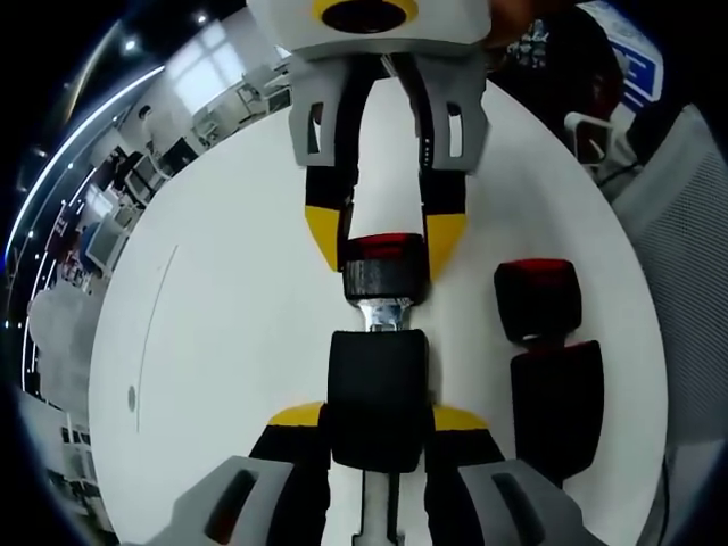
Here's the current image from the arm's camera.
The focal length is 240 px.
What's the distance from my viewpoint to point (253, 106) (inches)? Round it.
about 98 inches
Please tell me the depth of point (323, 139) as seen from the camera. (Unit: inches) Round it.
about 4 inches
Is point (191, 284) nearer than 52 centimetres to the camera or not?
yep
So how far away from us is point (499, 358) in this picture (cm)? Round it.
about 12 centimetres
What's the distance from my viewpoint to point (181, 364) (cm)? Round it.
about 18 centimetres
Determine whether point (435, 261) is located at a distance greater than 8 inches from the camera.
nope
